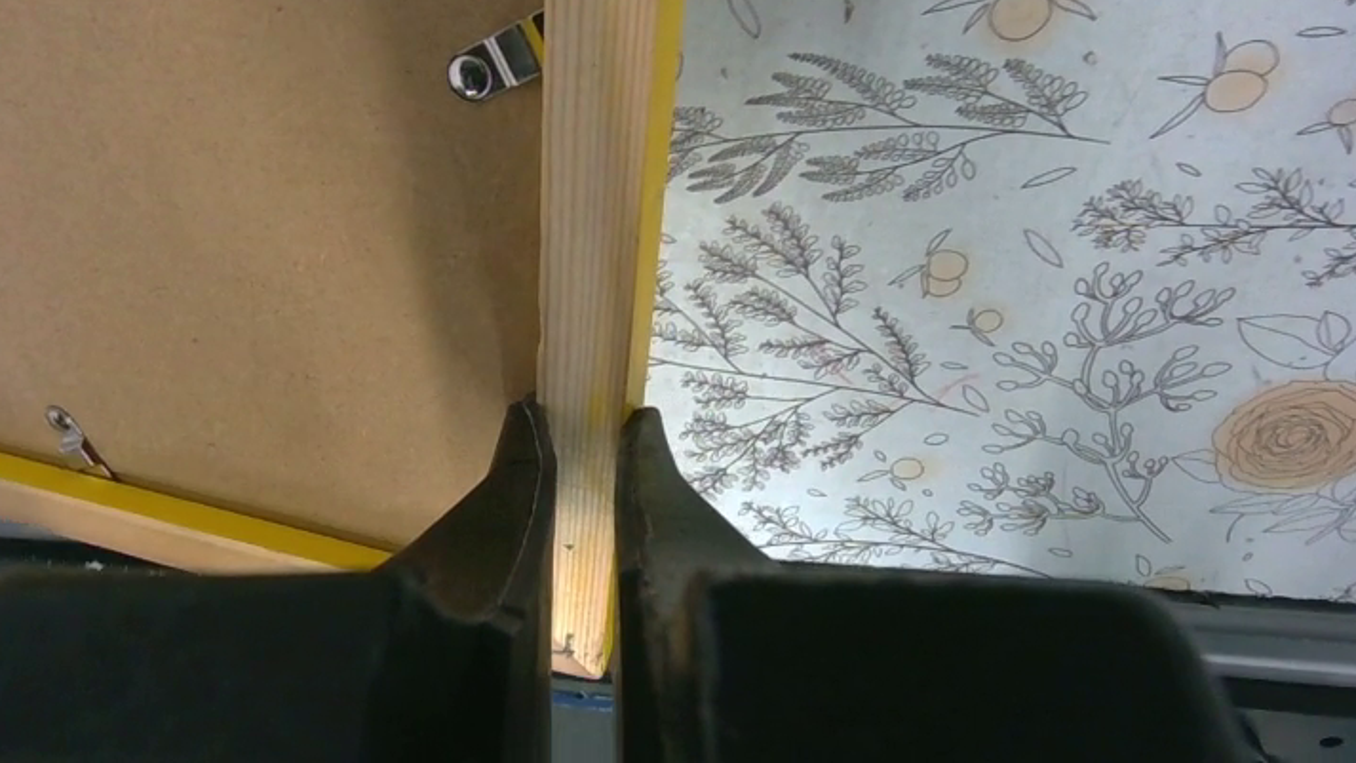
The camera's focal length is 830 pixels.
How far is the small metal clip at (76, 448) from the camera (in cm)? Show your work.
True size: about 1.9 cm
Endpoints: (47, 409), (94, 473)
Size in pixels = sqrt((94 - 47)^2 + (473 - 409)^2) = 79 px
Distance from the camera = focal length * true size / size in pixels = 830 * 1.9 / 79 = 20.0 cm
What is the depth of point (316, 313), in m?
0.16
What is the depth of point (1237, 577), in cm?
24.4
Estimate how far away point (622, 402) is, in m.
0.13
